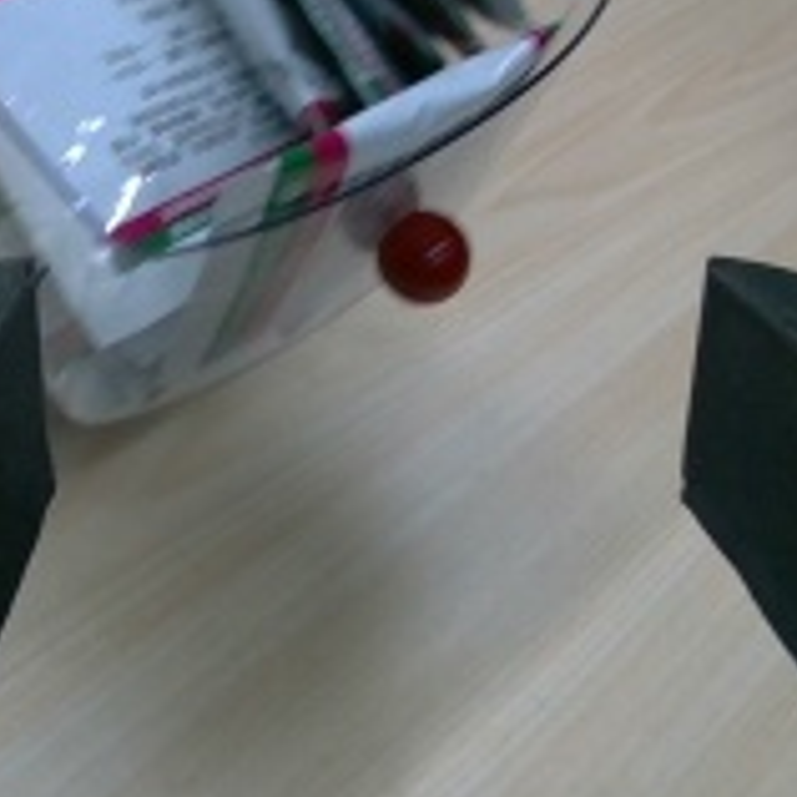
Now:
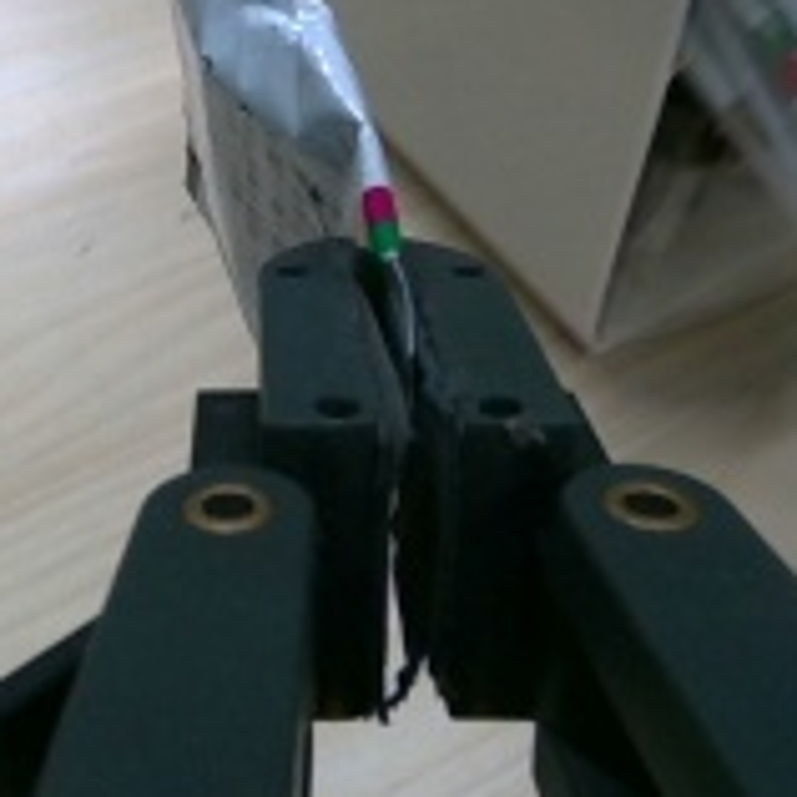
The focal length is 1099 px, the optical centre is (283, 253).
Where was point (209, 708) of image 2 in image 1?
on the gripper
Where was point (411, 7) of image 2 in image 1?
out of view
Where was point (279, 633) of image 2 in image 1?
on the gripper
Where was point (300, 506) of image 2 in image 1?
on the gripper
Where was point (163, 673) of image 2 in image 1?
on the gripper
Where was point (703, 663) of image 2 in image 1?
on the gripper
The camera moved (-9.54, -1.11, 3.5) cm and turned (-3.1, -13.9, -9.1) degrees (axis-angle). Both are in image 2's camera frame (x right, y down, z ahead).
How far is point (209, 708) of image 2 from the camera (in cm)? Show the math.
In image 1: it moves with the camera, so can't triangulate
Depth ≈ 5.4 cm
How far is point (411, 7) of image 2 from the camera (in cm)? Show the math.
In image 1: out of view, so can't triangulate
Depth ≈ 26.7 cm
